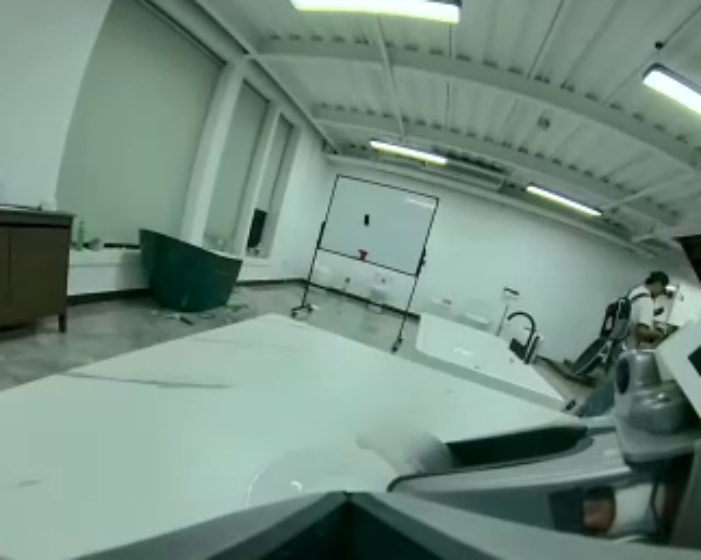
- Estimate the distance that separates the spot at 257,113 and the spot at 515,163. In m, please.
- Roughly 3.43 metres
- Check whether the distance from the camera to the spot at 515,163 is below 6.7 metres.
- Yep
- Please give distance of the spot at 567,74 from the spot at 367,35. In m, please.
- Roughly 1.77 metres
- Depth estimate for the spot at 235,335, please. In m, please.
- Roughly 0.50 metres
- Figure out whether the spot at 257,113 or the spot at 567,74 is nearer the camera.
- The spot at 567,74
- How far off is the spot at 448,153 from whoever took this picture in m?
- Roughly 4.60 metres
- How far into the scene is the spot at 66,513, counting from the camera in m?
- Roughly 0.13 metres
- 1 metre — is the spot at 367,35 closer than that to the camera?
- Nope
